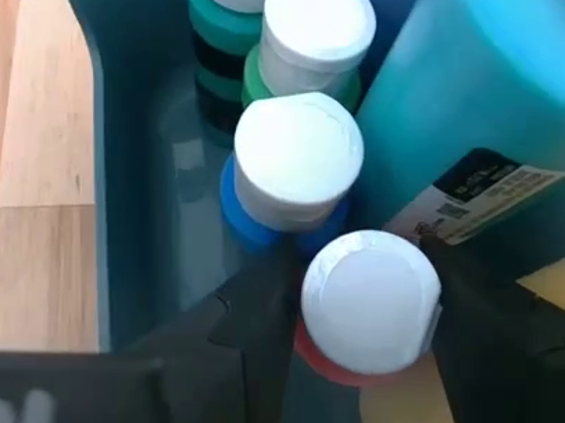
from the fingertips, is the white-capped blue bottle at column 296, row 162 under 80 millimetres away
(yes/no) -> Yes.
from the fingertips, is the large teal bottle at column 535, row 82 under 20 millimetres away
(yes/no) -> No.
